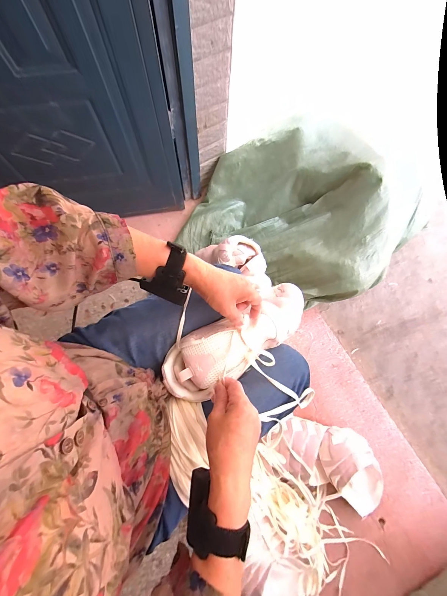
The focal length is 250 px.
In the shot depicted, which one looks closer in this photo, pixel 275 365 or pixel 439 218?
pixel 275 365

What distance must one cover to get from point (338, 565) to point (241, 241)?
3.258 ft

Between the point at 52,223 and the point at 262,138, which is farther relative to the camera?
the point at 262,138

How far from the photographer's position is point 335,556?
0.755 meters

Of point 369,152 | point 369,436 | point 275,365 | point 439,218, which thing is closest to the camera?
point 275,365

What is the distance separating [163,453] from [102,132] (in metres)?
0.766

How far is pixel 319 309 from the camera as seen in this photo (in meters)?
0.968

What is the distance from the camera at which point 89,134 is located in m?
0.662

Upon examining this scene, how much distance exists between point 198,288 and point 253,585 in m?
0.786

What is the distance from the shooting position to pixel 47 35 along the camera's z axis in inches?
18.52

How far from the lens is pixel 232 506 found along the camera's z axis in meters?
0.247

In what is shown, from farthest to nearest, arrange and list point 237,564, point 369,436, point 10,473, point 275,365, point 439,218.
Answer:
1. point 439,218
2. point 369,436
3. point 275,365
4. point 237,564
5. point 10,473

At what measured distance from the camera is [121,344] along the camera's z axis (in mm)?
412

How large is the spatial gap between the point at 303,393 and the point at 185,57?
794 mm

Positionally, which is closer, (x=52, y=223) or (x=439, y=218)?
(x=52, y=223)

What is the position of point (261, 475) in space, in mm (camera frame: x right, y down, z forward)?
(108, 497, 706)

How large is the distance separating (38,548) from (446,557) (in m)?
1.175

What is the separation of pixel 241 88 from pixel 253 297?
104.8 cm

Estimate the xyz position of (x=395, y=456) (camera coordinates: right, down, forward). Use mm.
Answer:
(576, 531, 842)

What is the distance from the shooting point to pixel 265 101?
1080 mm

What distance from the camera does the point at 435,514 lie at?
0.797m

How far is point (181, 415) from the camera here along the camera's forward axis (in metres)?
0.404

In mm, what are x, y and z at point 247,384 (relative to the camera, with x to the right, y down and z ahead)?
(40, 142, 410)
